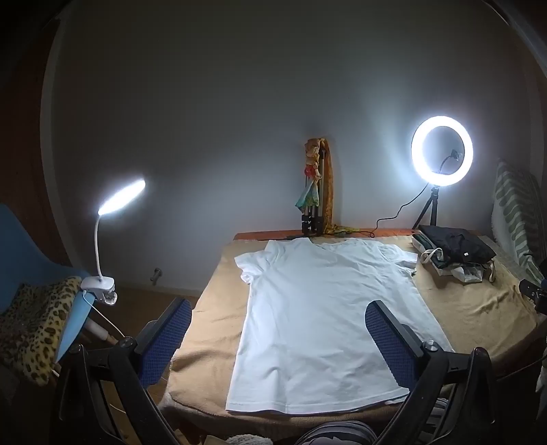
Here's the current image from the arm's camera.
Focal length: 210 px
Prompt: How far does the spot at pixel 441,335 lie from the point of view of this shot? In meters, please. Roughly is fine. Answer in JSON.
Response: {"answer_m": 0.28}

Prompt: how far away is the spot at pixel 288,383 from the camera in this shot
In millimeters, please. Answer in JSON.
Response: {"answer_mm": 272}

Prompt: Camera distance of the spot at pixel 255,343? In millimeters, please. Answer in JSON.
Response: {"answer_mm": 343}

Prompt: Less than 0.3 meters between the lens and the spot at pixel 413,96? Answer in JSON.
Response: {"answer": false}

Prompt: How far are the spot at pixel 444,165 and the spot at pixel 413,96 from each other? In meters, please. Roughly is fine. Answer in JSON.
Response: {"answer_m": 0.28}

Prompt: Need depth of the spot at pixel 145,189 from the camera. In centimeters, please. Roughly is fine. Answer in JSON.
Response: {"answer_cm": 75}

